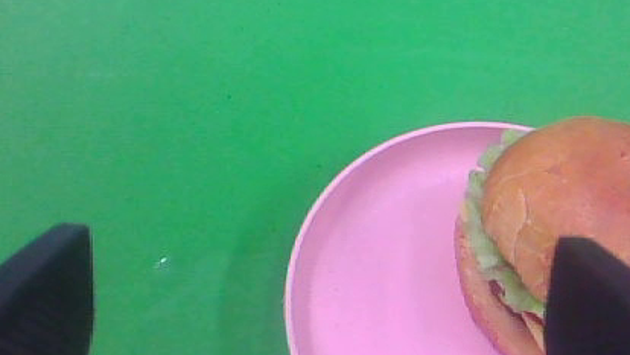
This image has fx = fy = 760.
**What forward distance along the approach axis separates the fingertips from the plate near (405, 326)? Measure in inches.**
Approx. 8.0 inches

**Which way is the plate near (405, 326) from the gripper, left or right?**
Right

